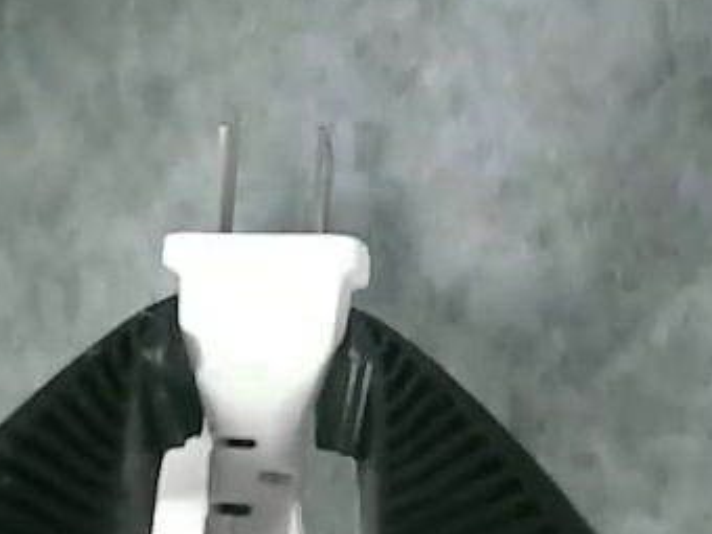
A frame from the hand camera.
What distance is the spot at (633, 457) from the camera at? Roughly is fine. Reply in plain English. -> The camera sees the spot at (633, 457) at a depth of 17 cm.
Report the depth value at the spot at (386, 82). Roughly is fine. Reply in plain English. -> Measured from the camera, the spot at (386, 82) is 13 cm away.
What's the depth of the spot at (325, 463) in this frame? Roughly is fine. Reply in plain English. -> In camera coordinates, the spot at (325, 463) has a depth of 16 cm.
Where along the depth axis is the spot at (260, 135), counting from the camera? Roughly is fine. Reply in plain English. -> The camera sees the spot at (260, 135) at a depth of 14 cm.
